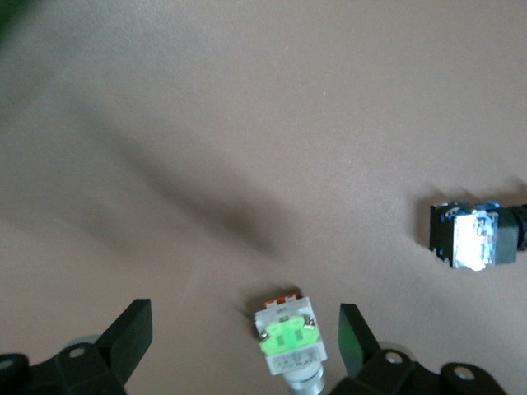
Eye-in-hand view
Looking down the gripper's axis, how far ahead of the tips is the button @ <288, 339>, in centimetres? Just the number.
2.8
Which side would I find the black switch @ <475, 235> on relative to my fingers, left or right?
right
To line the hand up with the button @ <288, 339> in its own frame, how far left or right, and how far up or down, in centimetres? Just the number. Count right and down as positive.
2.4, 2.5
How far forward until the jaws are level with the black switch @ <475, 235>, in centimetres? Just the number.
2.4
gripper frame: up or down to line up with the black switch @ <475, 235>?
up
